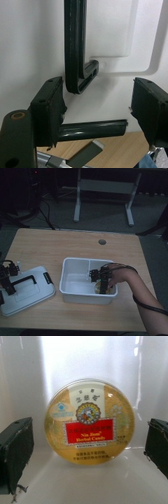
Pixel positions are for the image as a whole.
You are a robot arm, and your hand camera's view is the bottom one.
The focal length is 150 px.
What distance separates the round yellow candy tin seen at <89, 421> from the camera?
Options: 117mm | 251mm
117mm
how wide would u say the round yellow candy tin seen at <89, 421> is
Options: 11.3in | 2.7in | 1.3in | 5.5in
2.7in
